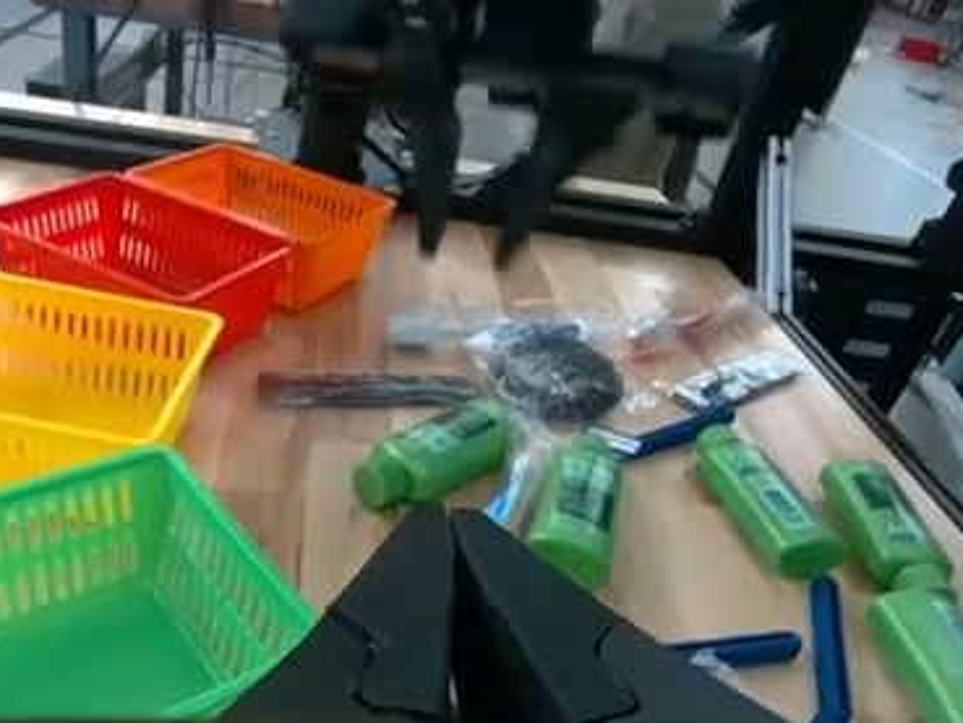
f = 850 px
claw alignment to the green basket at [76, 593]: 12.2 cm left; 11.9 cm down.
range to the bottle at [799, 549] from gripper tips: 35.6 cm.
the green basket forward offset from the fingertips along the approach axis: 18.4 cm.
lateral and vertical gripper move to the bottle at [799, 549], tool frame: 19.6 cm right; 14.2 cm down.
